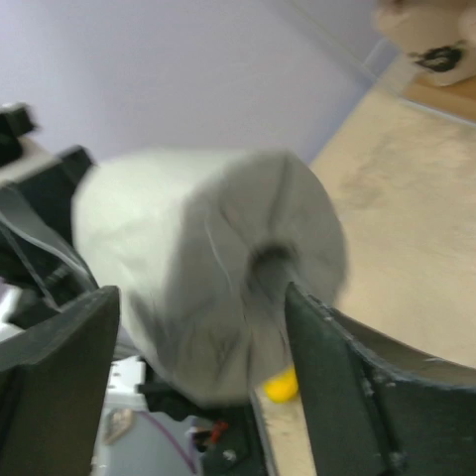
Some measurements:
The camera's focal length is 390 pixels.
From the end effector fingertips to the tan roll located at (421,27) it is 41.3 cm.
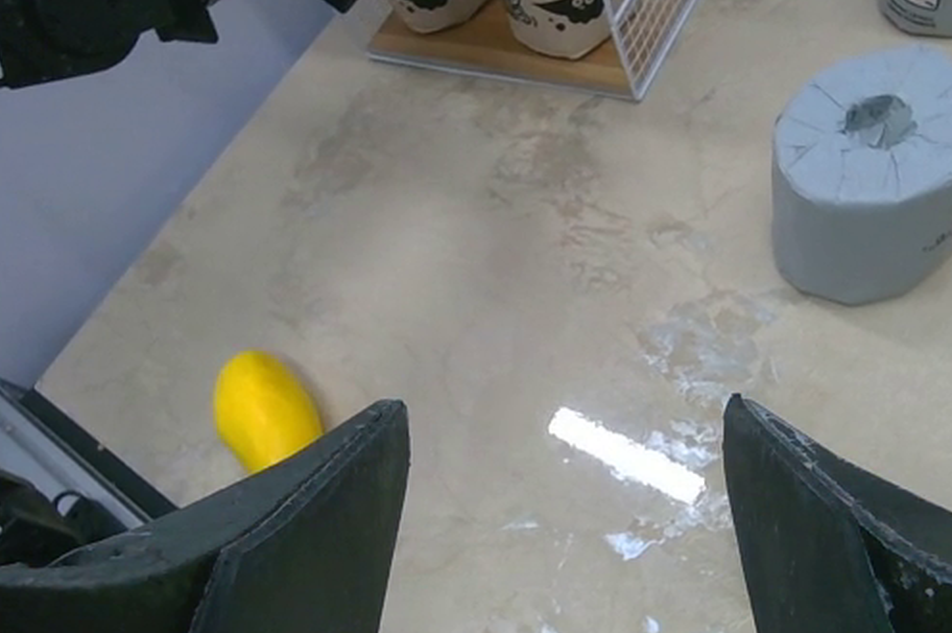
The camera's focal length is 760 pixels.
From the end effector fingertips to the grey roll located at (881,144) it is 32.5 cm.
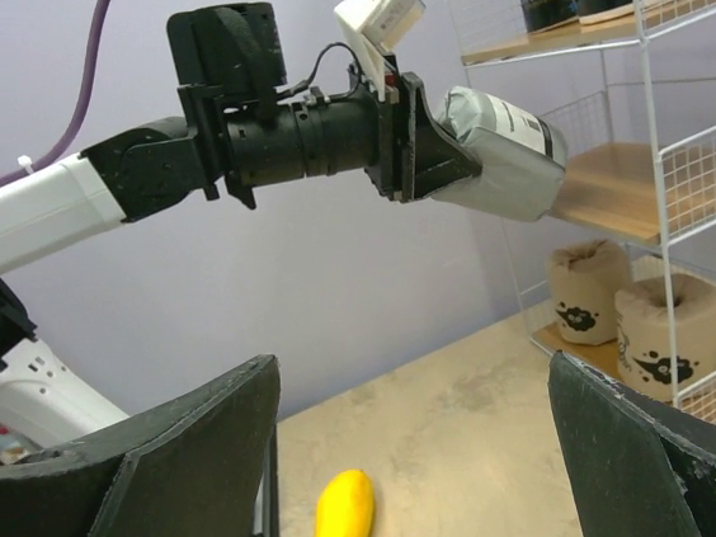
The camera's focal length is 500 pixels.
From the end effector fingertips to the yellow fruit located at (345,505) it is 44.7 cm.
